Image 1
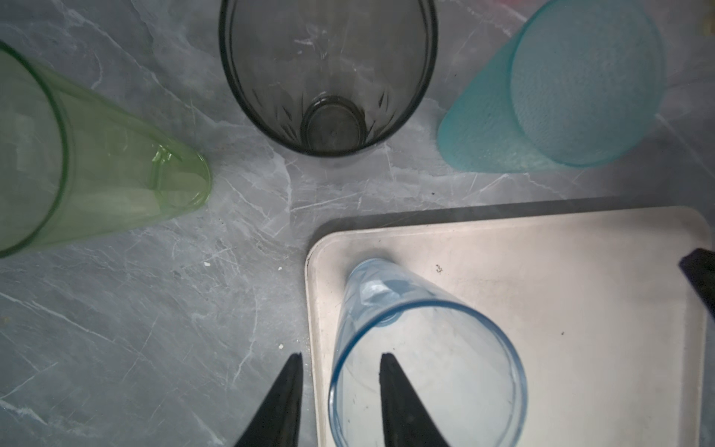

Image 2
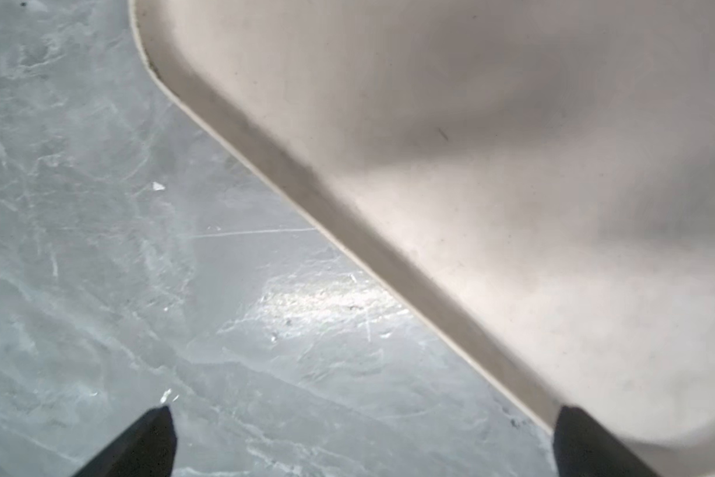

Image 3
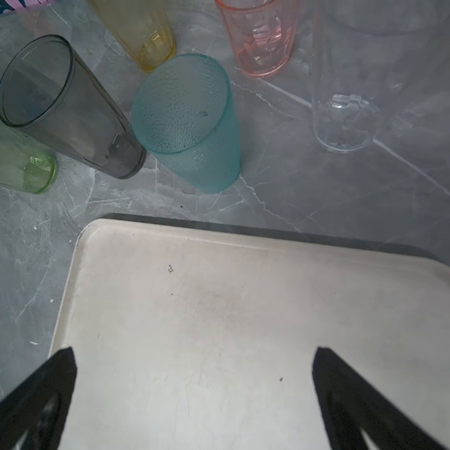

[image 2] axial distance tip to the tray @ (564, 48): 72mm.
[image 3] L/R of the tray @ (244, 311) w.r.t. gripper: Right.
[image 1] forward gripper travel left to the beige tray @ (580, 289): 130mm.
